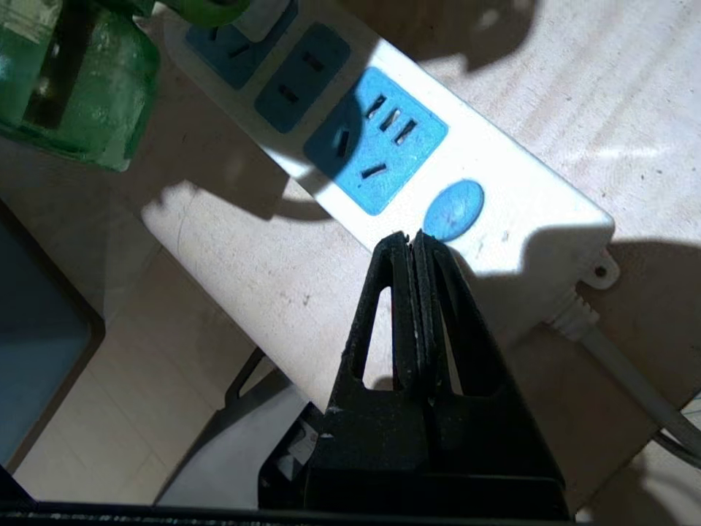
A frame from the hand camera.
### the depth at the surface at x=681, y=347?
around 0.118 m

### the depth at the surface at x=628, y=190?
around 0.127 m

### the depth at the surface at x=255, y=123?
around 0.161 m

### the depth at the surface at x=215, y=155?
around 0.194 m

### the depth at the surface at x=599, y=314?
around 0.127 m

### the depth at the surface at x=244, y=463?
around 0.642 m

